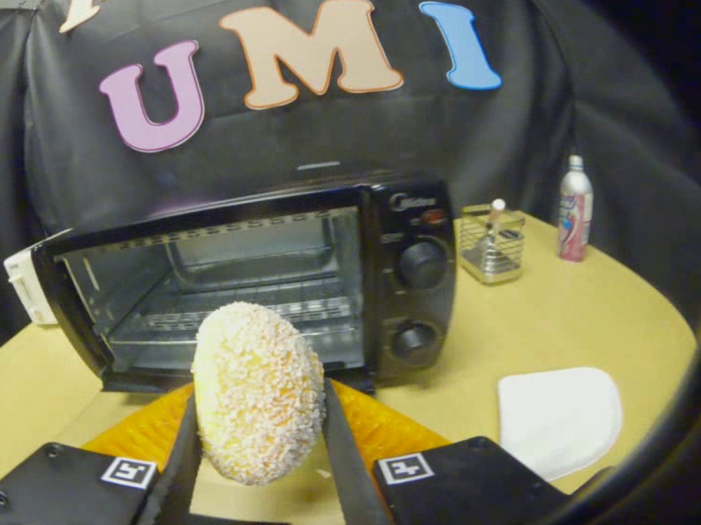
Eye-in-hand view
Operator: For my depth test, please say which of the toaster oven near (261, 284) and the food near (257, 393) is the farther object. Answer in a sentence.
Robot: The toaster oven is the farther one.
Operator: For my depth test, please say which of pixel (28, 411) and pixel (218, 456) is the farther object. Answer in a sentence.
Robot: Pixel (28, 411) is the farther one.
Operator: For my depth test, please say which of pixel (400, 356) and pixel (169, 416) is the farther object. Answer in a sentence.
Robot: Pixel (400, 356) is the farther one.
